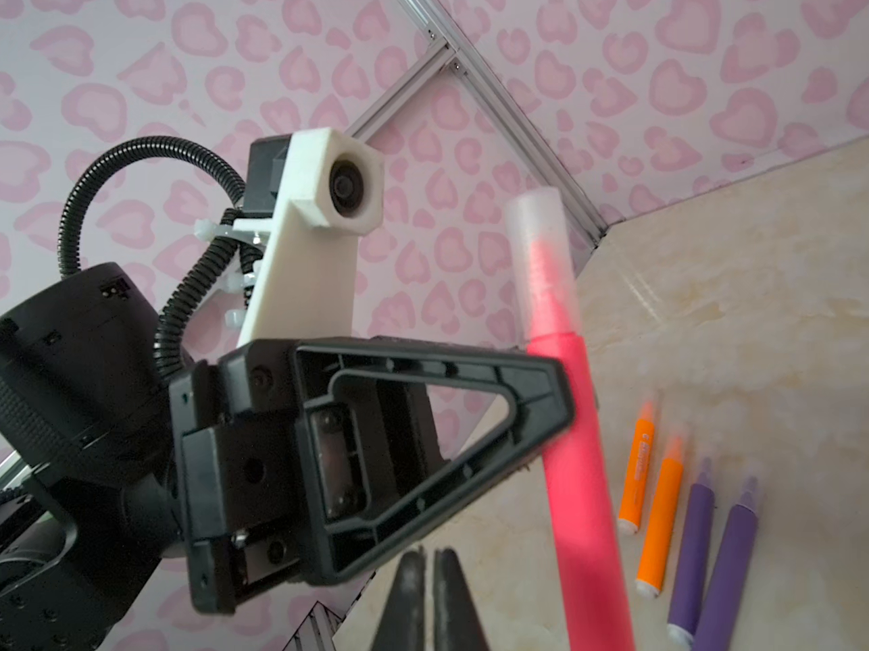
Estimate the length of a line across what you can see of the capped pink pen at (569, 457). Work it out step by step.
True span ≈ 1.4 cm
Edge pixels: (543, 462), (602, 453)
Span in pixels = √((602 - 543)² + (462 - 453)²) = 60 px
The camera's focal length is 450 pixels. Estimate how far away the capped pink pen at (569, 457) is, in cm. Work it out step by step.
Distance = focal length × true span / span in pixels = 450 × 1.4 / 60 = 10.5 cm
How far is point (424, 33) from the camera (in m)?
0.744
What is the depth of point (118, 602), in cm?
18.9
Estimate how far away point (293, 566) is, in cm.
13.2
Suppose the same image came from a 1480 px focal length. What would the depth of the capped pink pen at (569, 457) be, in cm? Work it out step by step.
Distance = focal length × true span / span in pixels = 1480 × 1.4 / 60 = 34.5 cm
